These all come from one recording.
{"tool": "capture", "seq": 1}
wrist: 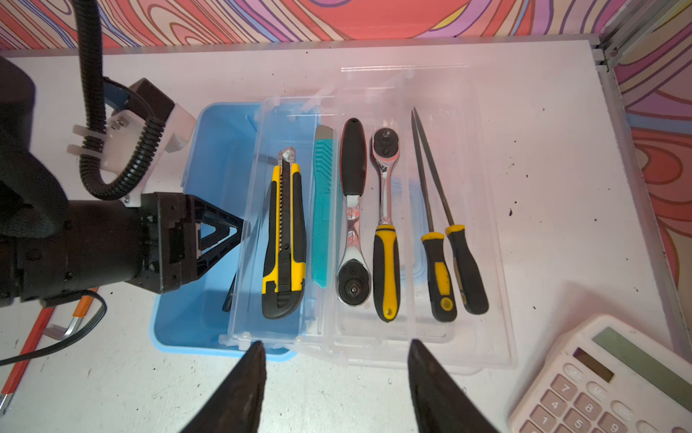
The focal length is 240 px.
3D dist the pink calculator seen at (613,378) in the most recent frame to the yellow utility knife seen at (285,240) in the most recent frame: 328 millimetres.
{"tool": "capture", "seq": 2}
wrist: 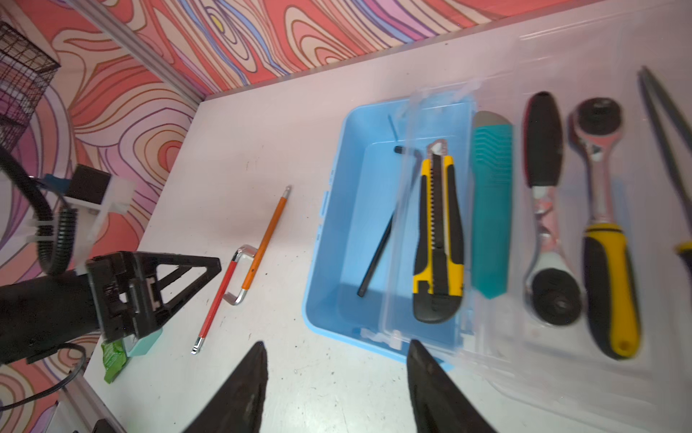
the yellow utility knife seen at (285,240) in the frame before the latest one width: 38 millimetres.
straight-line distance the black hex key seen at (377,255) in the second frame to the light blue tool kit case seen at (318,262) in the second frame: 82 millimetres.
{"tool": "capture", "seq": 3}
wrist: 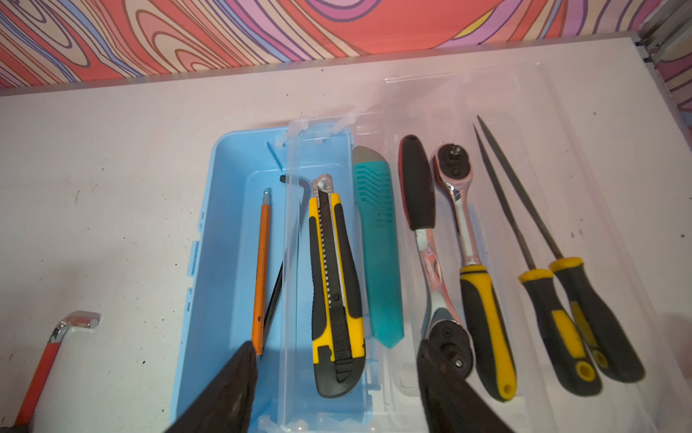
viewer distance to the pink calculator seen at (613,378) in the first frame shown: 225 millimetres.
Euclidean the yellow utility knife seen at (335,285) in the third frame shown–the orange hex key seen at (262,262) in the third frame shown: 127 millimetres.
